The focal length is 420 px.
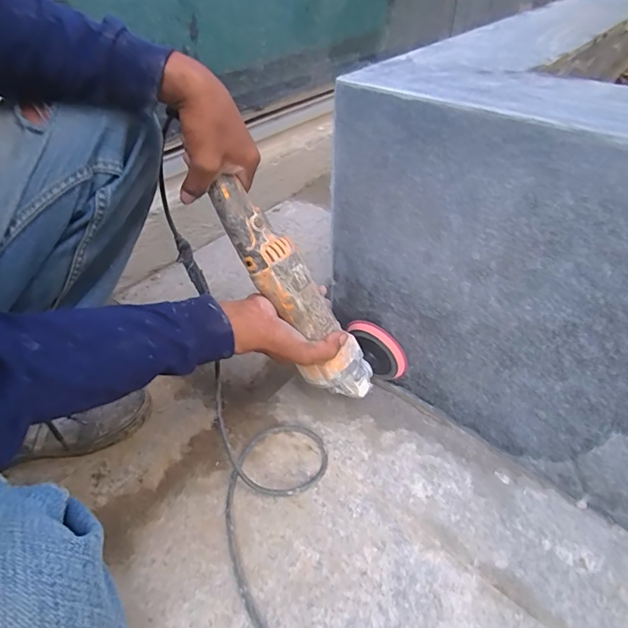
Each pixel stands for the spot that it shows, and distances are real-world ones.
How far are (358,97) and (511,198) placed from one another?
0.177 metres

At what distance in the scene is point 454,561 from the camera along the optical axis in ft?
1.511

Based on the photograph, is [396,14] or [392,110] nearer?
[392,110]

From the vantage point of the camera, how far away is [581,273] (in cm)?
36.4

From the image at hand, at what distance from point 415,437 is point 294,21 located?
89.4 cm

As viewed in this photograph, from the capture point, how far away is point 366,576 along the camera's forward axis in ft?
1.481

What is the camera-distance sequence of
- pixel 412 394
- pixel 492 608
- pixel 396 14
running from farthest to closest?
pixel 396 14 > pixel 412 394 > pixel 492 608

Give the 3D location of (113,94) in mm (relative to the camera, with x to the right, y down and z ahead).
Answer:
(-179, -195, 376)

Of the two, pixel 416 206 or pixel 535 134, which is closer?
pixel 535 134

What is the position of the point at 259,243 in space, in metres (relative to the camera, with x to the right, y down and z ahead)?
(-0.060, -0.077, 0.466)

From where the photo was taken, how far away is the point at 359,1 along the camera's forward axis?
1.045 m

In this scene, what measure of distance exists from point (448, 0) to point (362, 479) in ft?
4.344

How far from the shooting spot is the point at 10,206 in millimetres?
378

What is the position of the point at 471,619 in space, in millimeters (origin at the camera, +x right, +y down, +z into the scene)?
(157, 304, 421)

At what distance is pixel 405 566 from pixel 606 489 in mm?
237

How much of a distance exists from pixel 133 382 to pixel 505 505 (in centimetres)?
44.2

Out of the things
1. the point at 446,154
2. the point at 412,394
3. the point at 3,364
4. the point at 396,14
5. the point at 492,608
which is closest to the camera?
the point at 3,364

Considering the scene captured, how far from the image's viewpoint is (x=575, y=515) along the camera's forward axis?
494 millimetres

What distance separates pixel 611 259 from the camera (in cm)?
34.3

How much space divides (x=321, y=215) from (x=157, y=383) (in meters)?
0.559

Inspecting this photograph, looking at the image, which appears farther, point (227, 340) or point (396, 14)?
point (396, 14)

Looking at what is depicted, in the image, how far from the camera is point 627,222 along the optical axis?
32.2cm

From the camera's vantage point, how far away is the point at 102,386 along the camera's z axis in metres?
0.355
